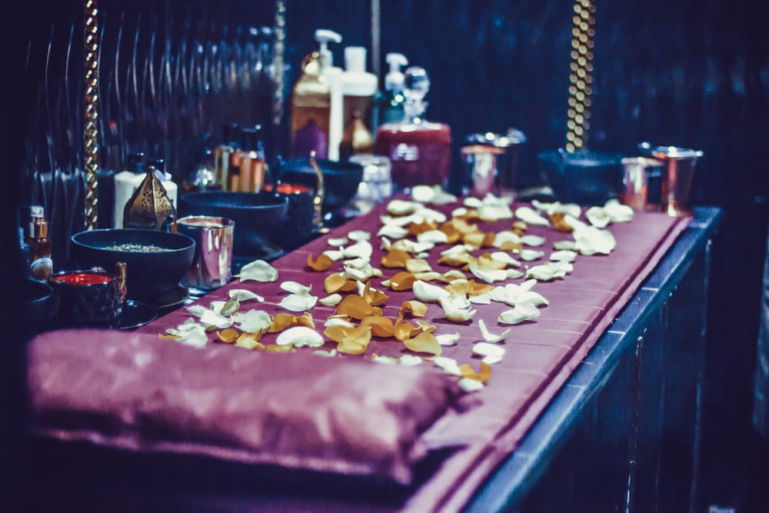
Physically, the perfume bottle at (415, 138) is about 0.23 metres in length.
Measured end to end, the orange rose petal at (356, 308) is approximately 0.06 metres.
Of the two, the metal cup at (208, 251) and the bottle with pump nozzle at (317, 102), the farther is the bottle with pump nozzle.
